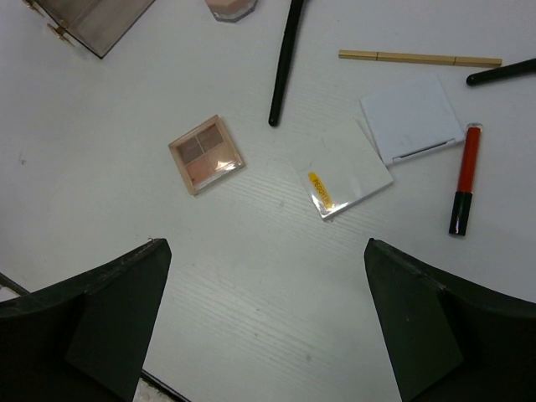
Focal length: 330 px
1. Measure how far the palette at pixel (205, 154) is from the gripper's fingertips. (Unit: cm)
23.5 cm.
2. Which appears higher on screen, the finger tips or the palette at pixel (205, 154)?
The palette at pixel (205, 154).
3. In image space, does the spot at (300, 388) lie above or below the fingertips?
Below.
